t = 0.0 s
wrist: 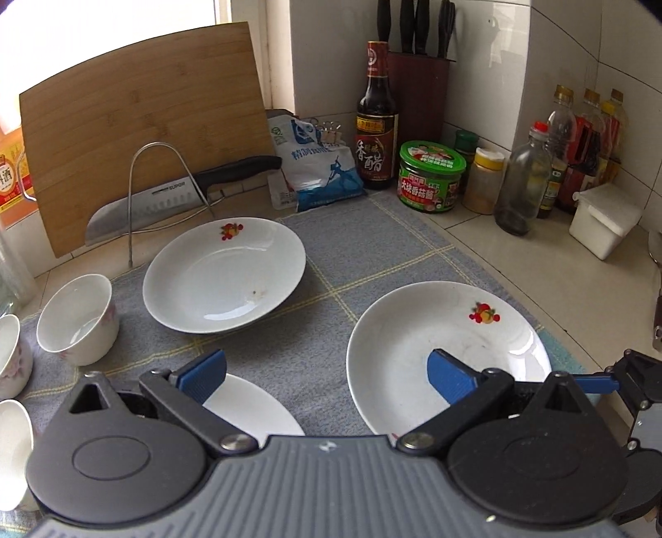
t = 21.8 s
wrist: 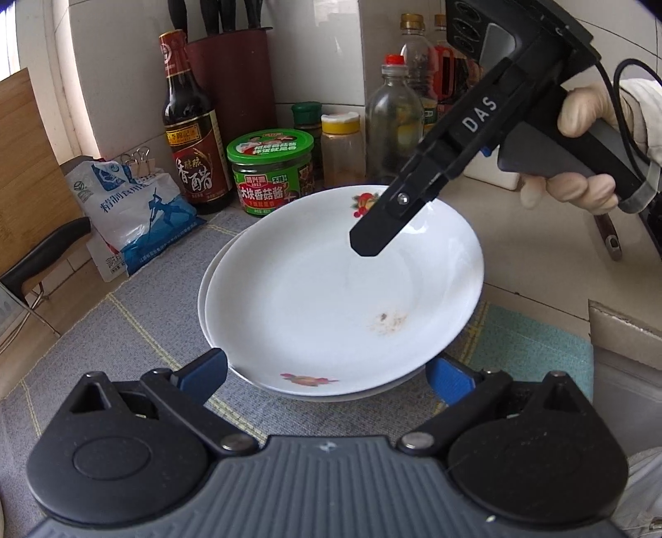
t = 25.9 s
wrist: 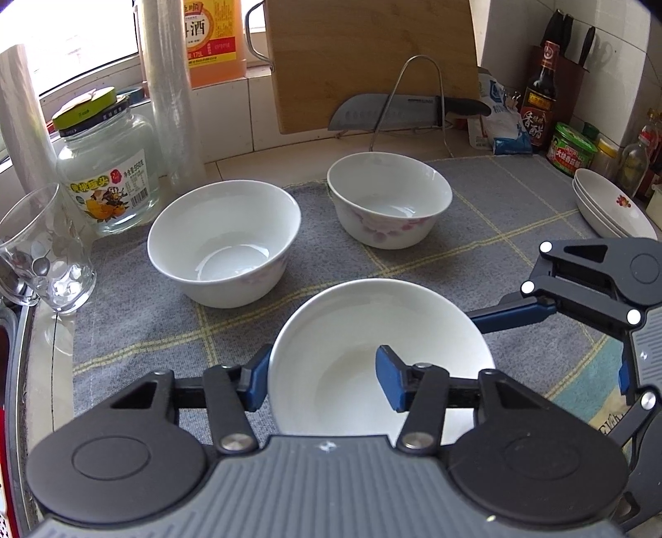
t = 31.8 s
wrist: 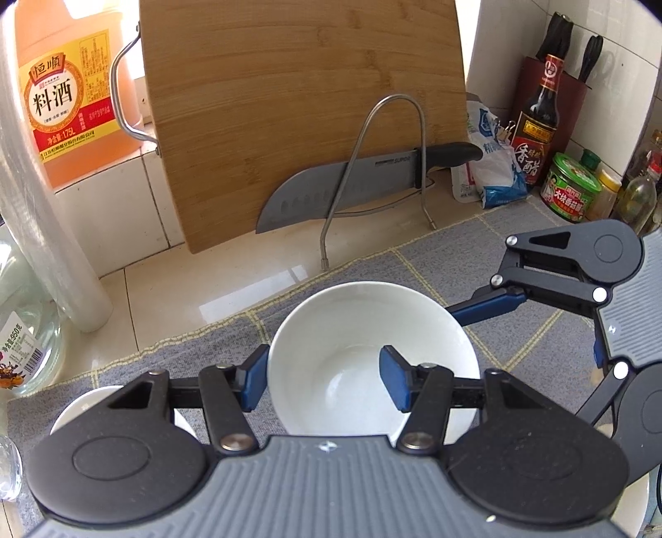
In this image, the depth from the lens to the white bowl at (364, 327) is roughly 18.4 centimeters.
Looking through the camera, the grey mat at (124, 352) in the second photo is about 21.8 centimeters away.
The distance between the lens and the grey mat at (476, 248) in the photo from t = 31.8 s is 31.8 centimeters.
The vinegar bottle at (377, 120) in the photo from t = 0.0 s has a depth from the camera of 41.2 centimeters.
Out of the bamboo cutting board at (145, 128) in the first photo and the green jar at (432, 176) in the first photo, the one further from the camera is the green jar.
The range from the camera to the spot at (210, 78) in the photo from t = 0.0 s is 33.9 centimeters.
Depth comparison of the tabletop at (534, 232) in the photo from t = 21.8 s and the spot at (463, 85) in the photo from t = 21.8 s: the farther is the spot at (463, 85) in the photo from t = 21.8 s.
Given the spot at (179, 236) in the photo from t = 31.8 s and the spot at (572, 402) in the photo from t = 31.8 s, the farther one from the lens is the spot at (179, 236) in the photo from t = 31.8 s.
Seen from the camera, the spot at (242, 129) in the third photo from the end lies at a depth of 36.7 centimeters.
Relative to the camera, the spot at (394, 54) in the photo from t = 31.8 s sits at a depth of 23.5 centimeters.
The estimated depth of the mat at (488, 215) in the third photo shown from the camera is 31.7 centimeters.
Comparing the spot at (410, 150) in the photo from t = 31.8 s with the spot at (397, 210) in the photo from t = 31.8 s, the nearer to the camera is the spot at (410, 150) in the photo from t = 31.8 s.
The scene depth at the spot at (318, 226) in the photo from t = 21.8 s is 22.7 centimeters.
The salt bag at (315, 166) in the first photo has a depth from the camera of 43.1 centimeters.
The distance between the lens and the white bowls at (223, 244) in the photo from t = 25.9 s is 25.1 centimeters.
